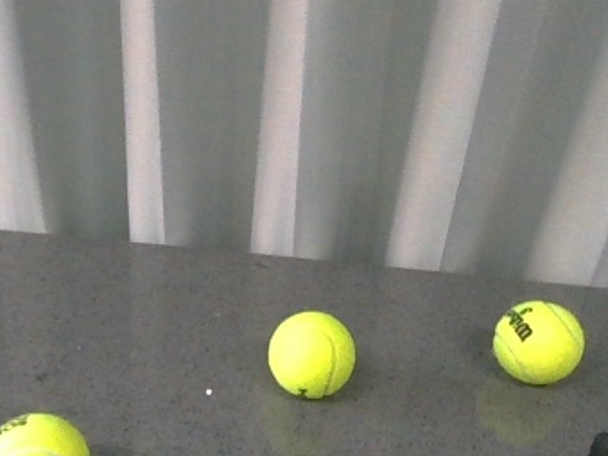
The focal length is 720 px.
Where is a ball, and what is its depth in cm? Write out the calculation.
Pixel: (311, 347)
Endpoints: (268, 354), (354, 354)
Span in pixels = 354 − 268 = 86 px
Real span ≈ 6.5 cm
Distance from the camera = focal length × real span / span in pixels = 720 × 6.5 / 86 = 54.4 cm
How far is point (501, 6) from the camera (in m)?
0.610
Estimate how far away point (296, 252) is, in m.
0.759
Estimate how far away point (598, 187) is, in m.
0.685
